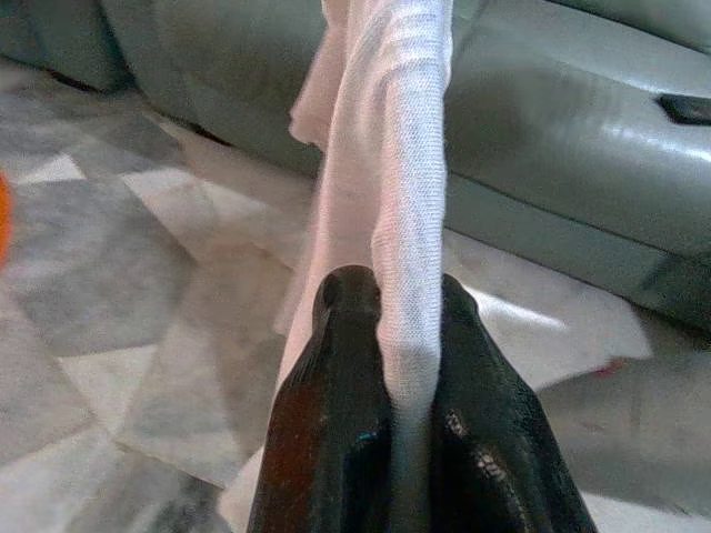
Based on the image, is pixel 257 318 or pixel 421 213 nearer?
pixel 421 213

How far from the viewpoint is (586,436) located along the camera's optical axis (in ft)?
1.013

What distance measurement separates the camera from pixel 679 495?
0.250 meters

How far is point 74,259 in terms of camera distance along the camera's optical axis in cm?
91.8

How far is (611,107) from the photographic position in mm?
758

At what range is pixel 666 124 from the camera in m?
0.738

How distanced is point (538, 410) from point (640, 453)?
267 millimetres

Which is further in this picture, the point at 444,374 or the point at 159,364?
the point at 159,364

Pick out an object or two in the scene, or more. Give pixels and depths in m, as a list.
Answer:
- cloth [404,223]: 0.063 m

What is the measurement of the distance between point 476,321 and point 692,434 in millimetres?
245

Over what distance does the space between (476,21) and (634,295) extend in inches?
26.82

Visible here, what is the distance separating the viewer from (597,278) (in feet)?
3.316

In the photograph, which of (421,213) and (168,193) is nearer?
(421,213)

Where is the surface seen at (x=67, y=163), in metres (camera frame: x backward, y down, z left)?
(-1.051, -0.235, 0.687)

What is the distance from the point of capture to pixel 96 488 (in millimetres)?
702

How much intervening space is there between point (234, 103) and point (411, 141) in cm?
98.2

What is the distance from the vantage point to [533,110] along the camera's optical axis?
77.9cm

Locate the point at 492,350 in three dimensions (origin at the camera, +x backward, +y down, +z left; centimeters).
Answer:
(-6.7, 1.3, -2.0)
